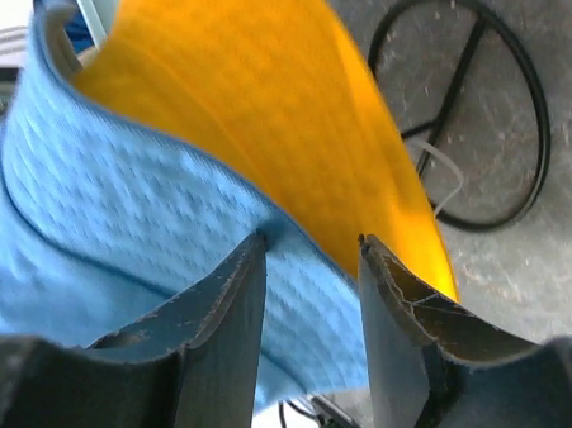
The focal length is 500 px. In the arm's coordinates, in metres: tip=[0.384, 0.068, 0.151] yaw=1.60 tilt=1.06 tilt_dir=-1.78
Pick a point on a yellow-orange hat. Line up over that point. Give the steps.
Yellow-orange hat: at (289, 71)
Spot straight below the gripper: (319, 246)
Offset right in the image ≈ -0.042 m
Offset up in the image ≈ 0.037 m
Image right, in the arm's axes = (cos(yaw), sin(yaw)) = (cos(1.60), sin(1.60)) = (-0.029, 1.000)
Image up, in the arm's axes = (-sin(yaw), cos(yaw)) = (-1.000, -0.029)
Move = offset right × image right + offset up × image up = -0.042 × (-0.029, 1.000) + 0.037 × (-1.000, -0.029) = (-0.036, -0.043) m
New position = tip + move = (0.384, 0.068) + (-0.036, -0.043) = (0.348, 0.025) m
Distance to move = √((-0.036)² + (-0.043)²) = 0.056 m
Lined up before the move (within 0.02 m)? 0.056 ≥ 0.02, so no
